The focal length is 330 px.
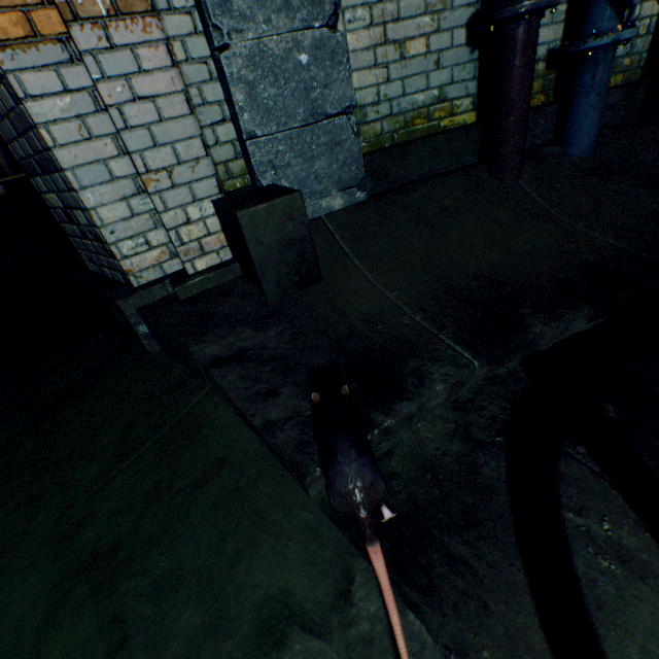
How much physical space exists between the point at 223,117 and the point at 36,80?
2.57ft

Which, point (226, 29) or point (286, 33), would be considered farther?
point (286, 33)

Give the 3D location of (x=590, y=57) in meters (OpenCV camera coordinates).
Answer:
(1.57, -1.63, 1.98)

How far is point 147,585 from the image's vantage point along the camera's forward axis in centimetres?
103

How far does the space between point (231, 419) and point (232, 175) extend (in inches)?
54.4

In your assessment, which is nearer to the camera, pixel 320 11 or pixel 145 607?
pixel 145 607

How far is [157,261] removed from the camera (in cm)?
194

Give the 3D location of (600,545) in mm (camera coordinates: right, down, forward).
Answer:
(682, 542, 829)

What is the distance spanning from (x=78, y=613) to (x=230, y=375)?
932 mm

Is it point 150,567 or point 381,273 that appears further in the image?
point 381,273

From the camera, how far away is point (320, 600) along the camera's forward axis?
2.87 ft

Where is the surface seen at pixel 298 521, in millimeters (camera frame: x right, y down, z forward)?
(-99, 607, 1041)

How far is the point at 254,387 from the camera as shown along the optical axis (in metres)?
1.35

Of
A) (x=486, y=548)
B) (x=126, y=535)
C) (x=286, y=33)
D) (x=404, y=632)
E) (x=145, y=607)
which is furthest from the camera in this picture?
(x=286, y=33)

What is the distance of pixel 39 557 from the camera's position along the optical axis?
4.33 ft

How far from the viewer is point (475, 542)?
35.0 inches

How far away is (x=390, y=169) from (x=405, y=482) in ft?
6.40

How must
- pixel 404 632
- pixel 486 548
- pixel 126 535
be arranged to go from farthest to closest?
pixel 126 535 → pixel 486 548 → pixel 404 632

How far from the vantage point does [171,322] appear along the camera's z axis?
1.64m

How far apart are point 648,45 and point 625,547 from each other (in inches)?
127

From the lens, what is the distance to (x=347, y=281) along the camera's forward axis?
1.79m

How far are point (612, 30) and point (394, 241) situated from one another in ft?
5.58

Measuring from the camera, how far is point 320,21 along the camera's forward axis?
1620mm
